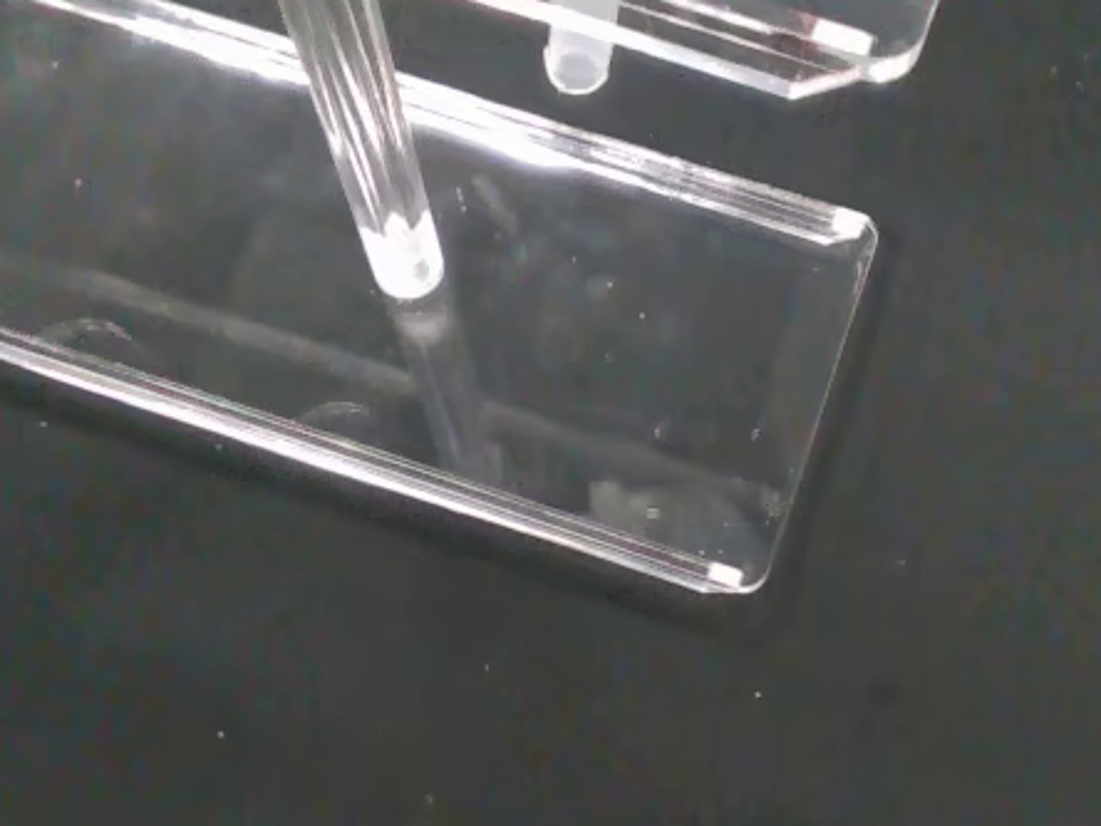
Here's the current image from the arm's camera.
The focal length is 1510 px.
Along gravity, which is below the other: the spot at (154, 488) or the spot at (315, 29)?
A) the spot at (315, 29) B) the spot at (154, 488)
B
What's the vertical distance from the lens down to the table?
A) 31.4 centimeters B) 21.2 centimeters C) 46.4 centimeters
A
